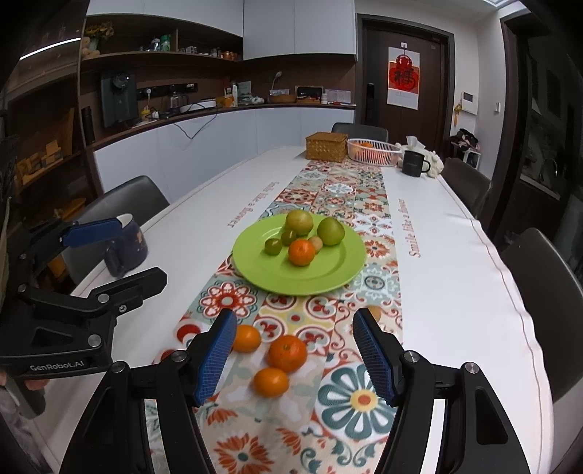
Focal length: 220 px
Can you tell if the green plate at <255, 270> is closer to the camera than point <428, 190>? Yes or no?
yes
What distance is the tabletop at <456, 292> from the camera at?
~11.9 in
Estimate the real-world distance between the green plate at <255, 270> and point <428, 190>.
~26.0 in
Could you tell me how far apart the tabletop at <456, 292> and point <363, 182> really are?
~19.0 in
